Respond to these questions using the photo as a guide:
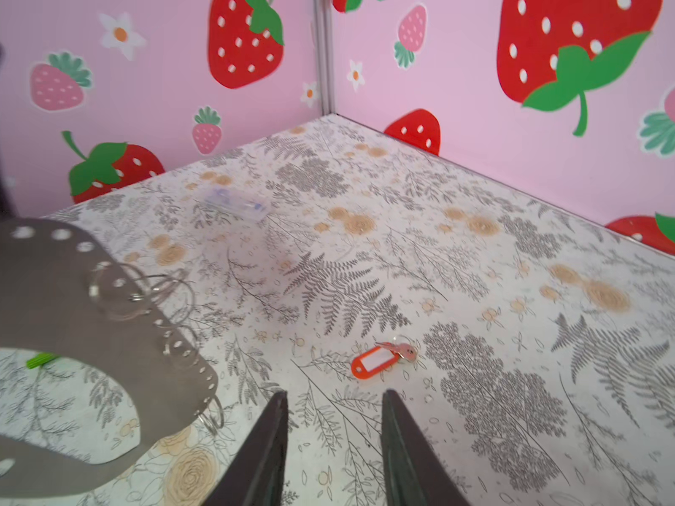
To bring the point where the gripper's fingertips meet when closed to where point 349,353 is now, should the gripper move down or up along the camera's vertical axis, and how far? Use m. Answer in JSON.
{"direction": "down", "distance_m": 0.044}

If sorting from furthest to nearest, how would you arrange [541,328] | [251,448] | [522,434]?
1. [541,328]
2. [522,434]
3. [251,448]

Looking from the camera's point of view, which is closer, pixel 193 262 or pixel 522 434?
pixel 522 434

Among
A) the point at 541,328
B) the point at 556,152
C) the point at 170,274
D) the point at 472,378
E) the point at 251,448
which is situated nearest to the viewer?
the point at 251,448

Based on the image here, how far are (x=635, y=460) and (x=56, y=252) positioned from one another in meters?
0.367

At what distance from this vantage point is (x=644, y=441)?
0.723 ft

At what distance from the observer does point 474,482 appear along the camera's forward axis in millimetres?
208

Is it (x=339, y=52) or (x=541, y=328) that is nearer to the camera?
(x=541, y=328)

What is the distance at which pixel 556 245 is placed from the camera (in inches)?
14.41

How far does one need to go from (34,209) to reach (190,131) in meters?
0.309

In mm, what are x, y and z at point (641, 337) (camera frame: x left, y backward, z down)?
(-292, -276, 76)

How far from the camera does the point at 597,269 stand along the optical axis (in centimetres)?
33.7

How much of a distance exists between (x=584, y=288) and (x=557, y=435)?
0.170m

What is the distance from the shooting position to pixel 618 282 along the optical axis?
322mm

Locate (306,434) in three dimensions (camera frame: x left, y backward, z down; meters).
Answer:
(0.026, -0.233, 0.138)

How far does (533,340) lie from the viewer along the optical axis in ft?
0.917

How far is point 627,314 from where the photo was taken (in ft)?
0.964

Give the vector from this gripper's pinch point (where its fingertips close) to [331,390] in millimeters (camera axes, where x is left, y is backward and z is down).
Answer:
(4, -160, 67)

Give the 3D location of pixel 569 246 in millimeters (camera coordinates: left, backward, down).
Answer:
(-297, -365, -9)

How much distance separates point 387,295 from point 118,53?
59.6 centimetres

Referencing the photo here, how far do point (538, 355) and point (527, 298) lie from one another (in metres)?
0.065

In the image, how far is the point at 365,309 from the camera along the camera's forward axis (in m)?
0.313

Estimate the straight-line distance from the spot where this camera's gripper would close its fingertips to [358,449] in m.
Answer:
0.162

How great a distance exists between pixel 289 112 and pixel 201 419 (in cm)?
67.7

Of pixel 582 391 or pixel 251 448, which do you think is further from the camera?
pixel 582 391

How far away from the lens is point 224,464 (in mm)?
222

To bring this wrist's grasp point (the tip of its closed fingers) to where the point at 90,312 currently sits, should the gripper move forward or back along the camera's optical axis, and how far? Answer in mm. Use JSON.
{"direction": "forward", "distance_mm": 21}
